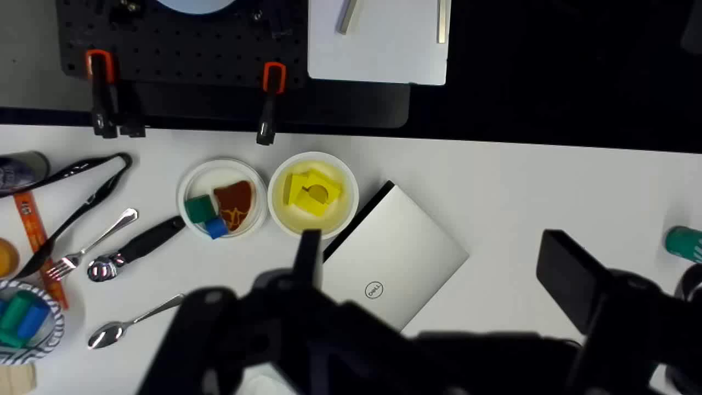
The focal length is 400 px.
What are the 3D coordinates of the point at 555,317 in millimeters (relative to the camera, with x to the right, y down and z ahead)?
(443, 259, 885)

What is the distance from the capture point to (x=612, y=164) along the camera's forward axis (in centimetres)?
83.4

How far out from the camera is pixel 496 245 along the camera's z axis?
0.827m

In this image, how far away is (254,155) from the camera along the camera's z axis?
2.330 feet

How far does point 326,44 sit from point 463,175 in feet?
1.159

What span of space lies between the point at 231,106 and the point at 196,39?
0.115 m

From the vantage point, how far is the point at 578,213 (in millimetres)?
843

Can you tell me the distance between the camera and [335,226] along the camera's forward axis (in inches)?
28.74

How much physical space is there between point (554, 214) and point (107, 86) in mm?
840

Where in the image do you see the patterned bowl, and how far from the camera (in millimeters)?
(56, 324), 702 millimeters

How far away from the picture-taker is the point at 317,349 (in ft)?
0.309

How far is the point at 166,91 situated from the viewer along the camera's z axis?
661mm

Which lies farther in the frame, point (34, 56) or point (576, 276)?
point (34, 56)

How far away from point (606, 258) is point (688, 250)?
0.523 feet

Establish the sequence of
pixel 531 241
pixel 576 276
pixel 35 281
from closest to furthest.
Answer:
pixel 576 276 < pixel 35 281 < pixel 531 241

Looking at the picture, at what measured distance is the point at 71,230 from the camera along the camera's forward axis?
685 millimetres

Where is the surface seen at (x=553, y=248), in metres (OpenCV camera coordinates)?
(0.073, 0.018, 0.148)

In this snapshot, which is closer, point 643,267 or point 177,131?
point 177,131
